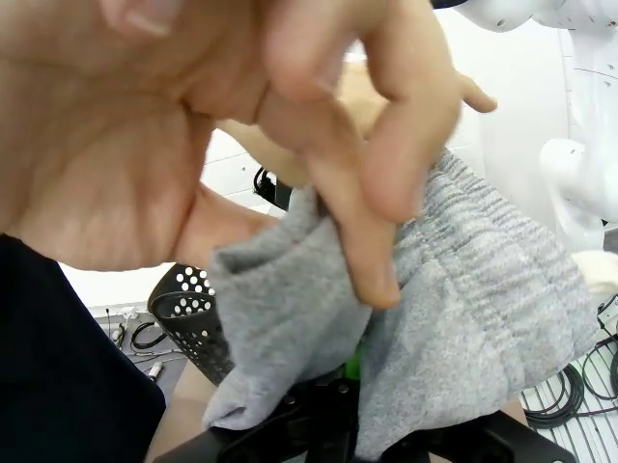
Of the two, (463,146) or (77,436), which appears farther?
(463,146)

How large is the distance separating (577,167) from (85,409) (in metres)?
0.91

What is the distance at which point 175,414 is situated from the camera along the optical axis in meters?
0.53

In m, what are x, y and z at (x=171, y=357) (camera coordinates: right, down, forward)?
(-0.885, 0.788, 2.055)

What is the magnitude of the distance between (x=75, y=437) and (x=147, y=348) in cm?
203.8

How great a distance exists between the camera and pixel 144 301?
0.98 m

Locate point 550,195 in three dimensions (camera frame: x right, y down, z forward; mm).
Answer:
(494, -83, 588)

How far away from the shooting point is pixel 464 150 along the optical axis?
163.9 centimetres

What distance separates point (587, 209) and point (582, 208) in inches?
0.49

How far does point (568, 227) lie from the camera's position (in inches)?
21.50

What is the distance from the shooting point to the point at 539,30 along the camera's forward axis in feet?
4.10

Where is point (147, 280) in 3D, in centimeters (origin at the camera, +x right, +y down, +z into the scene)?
(-53.3, 14.7, 107.1)

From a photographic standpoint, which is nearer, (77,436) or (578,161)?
(77,436)

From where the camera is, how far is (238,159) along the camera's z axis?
1.73m

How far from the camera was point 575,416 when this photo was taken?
0.42 m

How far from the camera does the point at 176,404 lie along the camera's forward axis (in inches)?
21.54

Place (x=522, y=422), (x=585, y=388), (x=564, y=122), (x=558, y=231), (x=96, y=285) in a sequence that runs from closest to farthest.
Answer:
(x=522, y=422), (x=585, y=388), (x=558, y=231), (x=96, y=285), (x=564, y=122)

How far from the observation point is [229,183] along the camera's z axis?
1.80m

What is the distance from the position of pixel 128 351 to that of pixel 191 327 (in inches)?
85.63

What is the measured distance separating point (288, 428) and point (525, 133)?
191.4cm

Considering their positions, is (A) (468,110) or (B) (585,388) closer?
(B) (585,388)

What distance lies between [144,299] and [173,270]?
48.0 cm

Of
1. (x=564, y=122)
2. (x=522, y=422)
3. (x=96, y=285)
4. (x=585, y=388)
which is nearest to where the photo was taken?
(x=522, y=422)
